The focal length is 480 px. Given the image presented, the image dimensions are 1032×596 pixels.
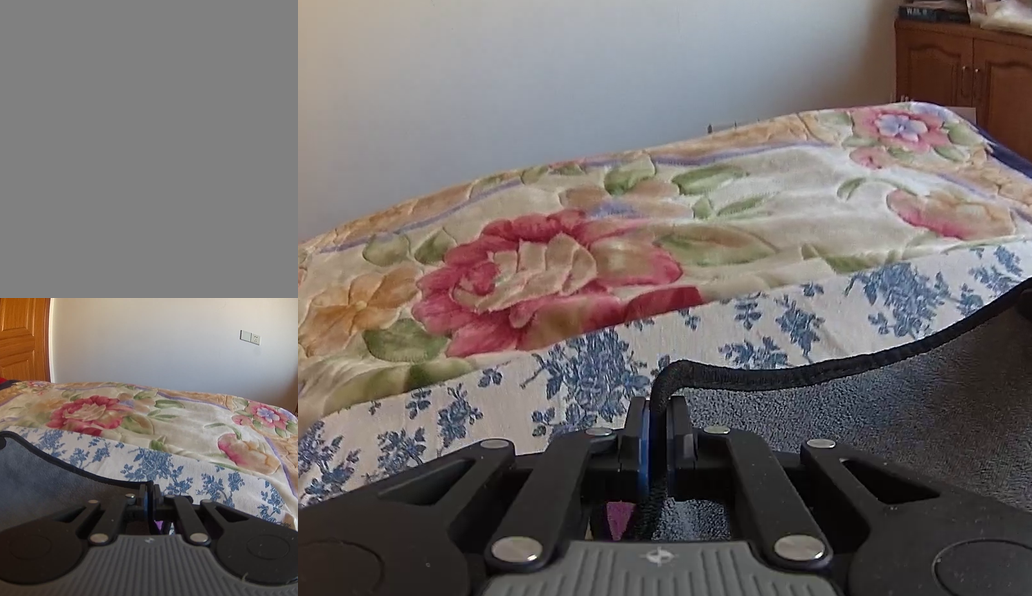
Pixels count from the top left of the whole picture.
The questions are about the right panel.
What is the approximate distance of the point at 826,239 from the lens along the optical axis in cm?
44.8

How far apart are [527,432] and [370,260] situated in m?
0.41

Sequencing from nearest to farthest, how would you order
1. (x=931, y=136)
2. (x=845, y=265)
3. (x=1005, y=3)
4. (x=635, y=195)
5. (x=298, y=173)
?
1. (x=845, y=265)
2. (x=635, y=195)
3. (x=931, y=136)
4. (x=1005, y=3)
5. (x=298, y=173)

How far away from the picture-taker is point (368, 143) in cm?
119.9

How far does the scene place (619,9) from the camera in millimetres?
1214

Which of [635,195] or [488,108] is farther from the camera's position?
[488,108]

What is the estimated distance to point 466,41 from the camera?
3.763ft

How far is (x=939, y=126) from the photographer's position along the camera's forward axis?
71.4 cm

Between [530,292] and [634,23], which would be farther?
[634,23]

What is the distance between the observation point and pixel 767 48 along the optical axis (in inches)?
53.87

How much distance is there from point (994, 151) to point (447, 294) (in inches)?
33.42

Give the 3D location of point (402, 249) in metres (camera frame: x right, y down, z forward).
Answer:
(-0.329, -0.060, 0.533)

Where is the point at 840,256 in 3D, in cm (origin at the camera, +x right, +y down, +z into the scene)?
(15.1, -3.6, 39.2)

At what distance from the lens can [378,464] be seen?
0.771ft

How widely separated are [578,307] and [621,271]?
0.223ft

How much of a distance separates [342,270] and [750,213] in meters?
0.51

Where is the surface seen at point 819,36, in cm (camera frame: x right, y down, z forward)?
(52.4, -88.1, 137.8)

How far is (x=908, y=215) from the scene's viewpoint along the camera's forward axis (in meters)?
0.47

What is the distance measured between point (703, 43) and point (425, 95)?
0.85 m

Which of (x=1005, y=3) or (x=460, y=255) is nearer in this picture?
(x=460, y=255)

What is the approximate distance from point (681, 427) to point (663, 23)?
1431 mm

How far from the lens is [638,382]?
28.4 cm

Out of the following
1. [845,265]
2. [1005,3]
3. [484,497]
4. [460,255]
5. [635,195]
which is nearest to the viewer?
[484,497]
